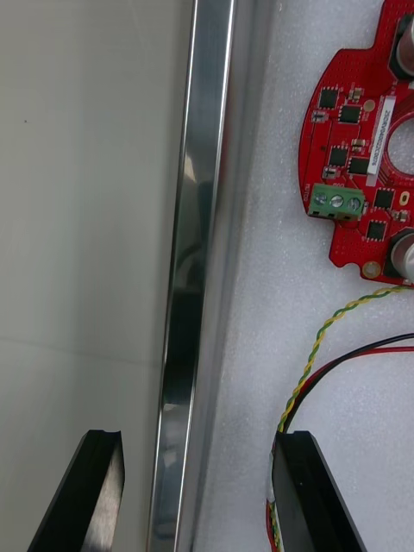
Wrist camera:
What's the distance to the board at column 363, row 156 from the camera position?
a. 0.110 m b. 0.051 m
a
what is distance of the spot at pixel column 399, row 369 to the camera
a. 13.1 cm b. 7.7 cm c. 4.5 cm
a
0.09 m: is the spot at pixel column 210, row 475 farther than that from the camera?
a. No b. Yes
b
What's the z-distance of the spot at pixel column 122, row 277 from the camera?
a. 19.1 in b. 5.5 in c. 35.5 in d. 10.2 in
b
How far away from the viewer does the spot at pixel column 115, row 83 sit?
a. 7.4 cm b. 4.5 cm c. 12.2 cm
c
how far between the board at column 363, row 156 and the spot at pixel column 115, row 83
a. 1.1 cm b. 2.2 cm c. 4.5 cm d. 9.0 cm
d
